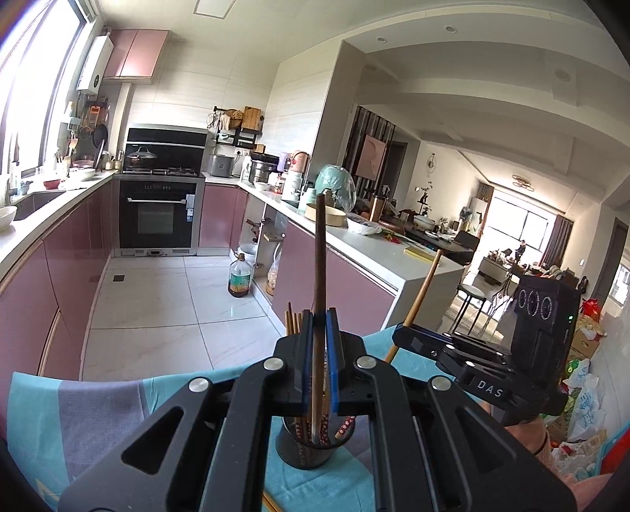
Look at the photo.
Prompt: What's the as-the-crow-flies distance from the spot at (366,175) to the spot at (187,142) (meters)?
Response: Around 2.67 m.

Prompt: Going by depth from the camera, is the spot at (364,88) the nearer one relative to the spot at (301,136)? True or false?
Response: False.

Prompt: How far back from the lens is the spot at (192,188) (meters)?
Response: Around 1.93 m.

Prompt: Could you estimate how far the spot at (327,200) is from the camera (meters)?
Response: Around 1.42 m.

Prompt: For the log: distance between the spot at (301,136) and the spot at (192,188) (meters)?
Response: Around 1.07 m.

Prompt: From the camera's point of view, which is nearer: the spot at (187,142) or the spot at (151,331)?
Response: The spot at (151,331).

